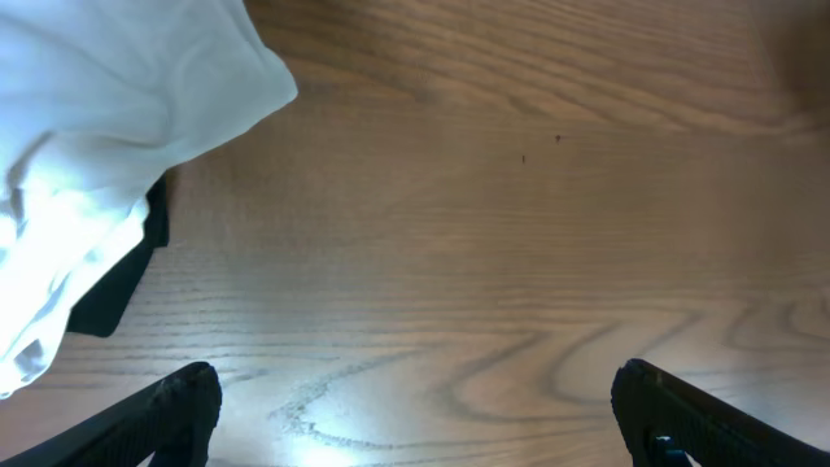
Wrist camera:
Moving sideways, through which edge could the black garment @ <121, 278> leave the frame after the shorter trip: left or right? left
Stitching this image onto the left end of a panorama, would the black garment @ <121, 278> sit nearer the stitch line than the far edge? no
